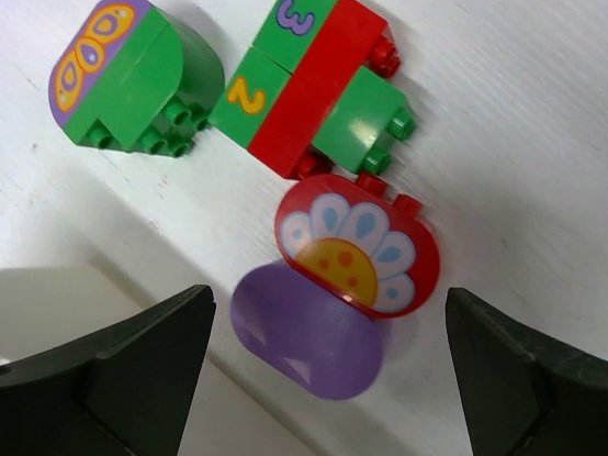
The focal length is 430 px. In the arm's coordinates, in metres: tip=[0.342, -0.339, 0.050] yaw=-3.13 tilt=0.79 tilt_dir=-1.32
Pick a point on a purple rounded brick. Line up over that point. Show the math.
Purple rounded brick: at (308, 329)
Going straight down, the gripper lands at: (334, 292)
Error right in the image ≈ -0.010 m
Error up in the image ≈ -0.014 m
Image right, in the arm's axes = (cos(yaw), sin(yaw)) = (cos(-3.13), sin(-3.13)) = (-1.000, -0.012)
Image up, in the arm's axes = (-sin(yaw), cos(yaw)) = (0.012, -1.000)
Move = error right × image right + error up × image up = -0.010 × (-1.000, -0.012) + (-0.014) × (0.012, -1.000) = (0.010, 0.014) m
New position = tip + move = (0.342, -0.339) + (0.010, 0.014) = (0.352, -0.325) m
Distance to move = √(0.010² + 0.014²) = 0.017 m
Lined up to begin with (within 0.02 m)? 0.017 < 0.02, so yes
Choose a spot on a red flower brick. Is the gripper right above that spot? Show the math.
Red flower brick: at (357, 247)
Going straight down, the gripper lands at: (334, 292)
Error right in the image ≈ 0.008 m
Error up in the image ≈ 0.017 m
Image right, in the arm's axes = (cos(yaw), sin(yaw)) = (cos(-3.13), sin(-3.13)) = (-1.000, -0.012)
Image up, in the arm's axes = (-sin(yaw), cos(yaw)) = (0.012, -1.000)
Move = error right × image right + error up × image up = 0.008 × (-1.000, -0.012) + 0.017 × (0.012, -1.000) = (-0.008, -0.017) m
New position = tip + move = (0.342, -0.339) + (-0.008, -0.017) = (0.334, -0.356) m
Distance to move = √((-0.008)² + (-0.017)²) = 0.019 m
Lined up (within 0.02 m)? 0.019 < 0.02, so yes
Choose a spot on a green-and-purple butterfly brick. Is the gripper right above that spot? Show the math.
Green-and-purple butterfly brick: at (119, 71)
Going straight down, the gripper lands at: (334, 292)
Error right in the image ≈ -0.087 m
Error up in the image ≈ 0.084 m
Image right, in the arm's axes = (cos(yaw), sin(yaw)) = (cos(-3.13), sin(-3.13)) = (-1.000, -0.012)
Image up, in the arm's axes = (-sin(yaw), cos(yaw)) = (0.012, -1.000)
Move = error right × image right + error up × image up = -0.087 × (-1.000, -0.012) + 0.084 × (0.012, -1.000) = (0.088, -0.083) m
New position = tip + move = (0.342, -0.339) + (0.088, -0.083) = (0.430, -0.422) m
Distance to move = √(0.088² + (-0.083)²) = 0.121 m
Lined up (within 0.02 m)? 0.121 ≥ 0.02, so no
